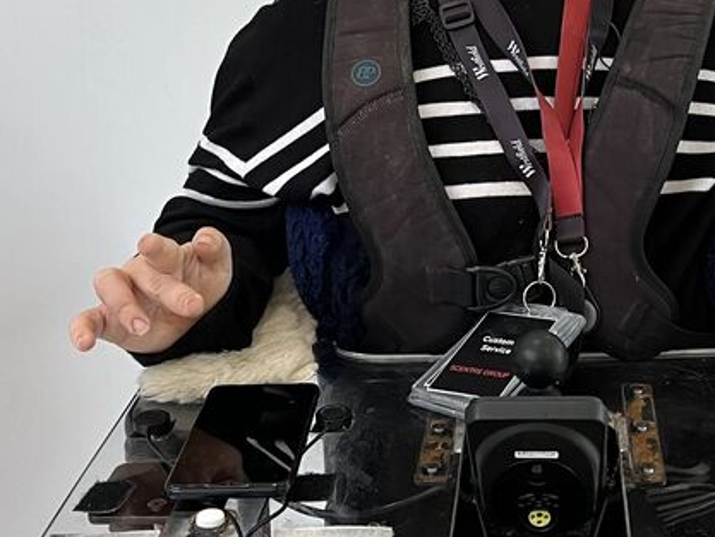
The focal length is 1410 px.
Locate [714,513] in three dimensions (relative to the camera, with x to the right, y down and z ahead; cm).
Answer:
(24, 16, 93)

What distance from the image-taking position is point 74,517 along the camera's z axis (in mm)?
975

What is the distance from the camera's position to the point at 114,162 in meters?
1.88

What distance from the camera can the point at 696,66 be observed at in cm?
122

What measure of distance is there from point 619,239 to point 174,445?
16.4 inches

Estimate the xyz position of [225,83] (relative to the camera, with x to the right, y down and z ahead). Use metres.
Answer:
(-0.12, -0.18, 1.36)

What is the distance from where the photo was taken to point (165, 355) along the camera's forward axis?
1250 mm

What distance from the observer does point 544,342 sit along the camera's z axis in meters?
1.07

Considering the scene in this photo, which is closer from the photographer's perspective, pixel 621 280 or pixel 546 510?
pixel 546 510

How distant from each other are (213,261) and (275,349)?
10 centimetres

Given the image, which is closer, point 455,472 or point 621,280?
point 455,472

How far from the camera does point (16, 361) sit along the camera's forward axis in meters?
1.79

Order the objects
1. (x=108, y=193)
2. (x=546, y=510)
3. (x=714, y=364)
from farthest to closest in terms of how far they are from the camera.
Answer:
(x=108, y=193)
(x=714, y=364)
(x=546, y=510)

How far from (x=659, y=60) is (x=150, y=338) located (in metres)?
0.50

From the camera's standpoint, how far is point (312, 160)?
1303mm

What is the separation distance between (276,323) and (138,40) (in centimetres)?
70

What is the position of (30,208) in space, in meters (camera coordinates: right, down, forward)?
(-0.39, -0.08, 1.77)

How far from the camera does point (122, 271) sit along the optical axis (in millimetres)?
1175

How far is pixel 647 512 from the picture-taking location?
3.05 feet

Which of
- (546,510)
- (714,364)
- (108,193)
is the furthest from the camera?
(108,193)

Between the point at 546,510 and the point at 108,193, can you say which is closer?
the point at 546,510

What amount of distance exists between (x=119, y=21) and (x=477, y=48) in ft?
2.38

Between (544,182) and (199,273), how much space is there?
1.02 feet
